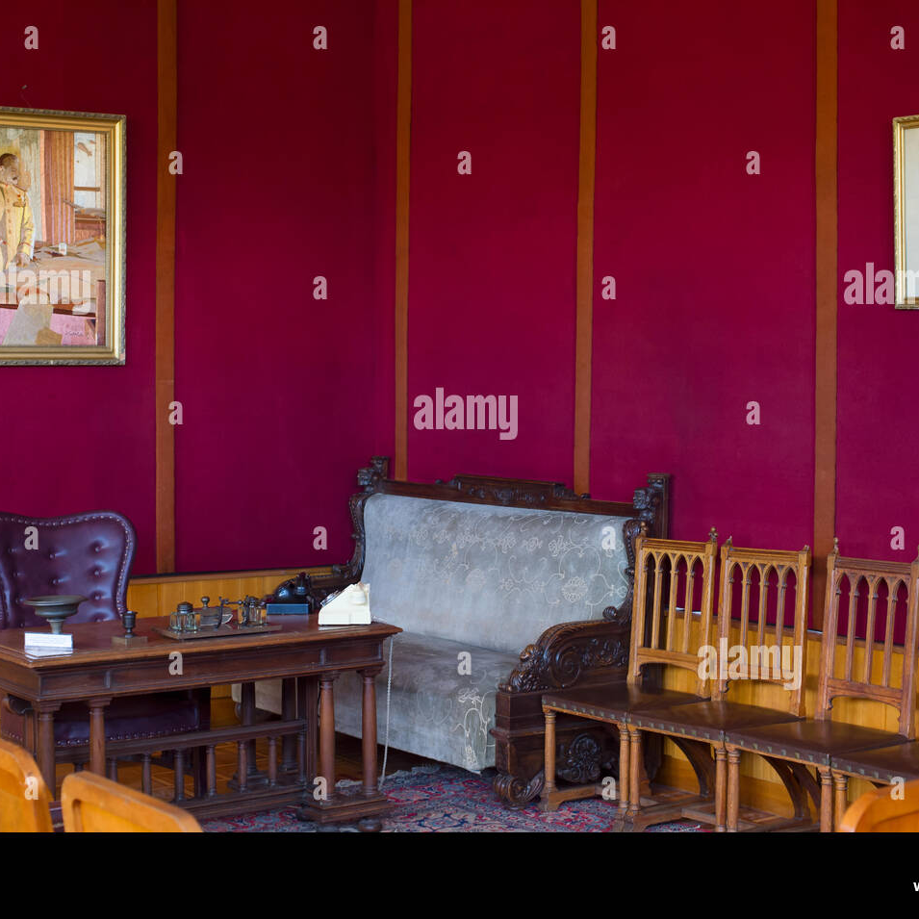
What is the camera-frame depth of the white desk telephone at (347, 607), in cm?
503.1
